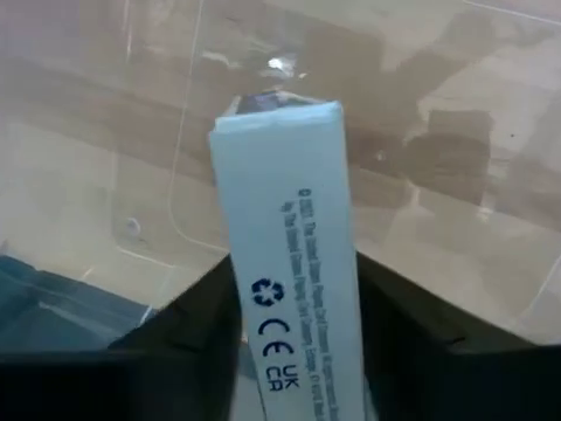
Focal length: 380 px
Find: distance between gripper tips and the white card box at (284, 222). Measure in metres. approx 0.041 m
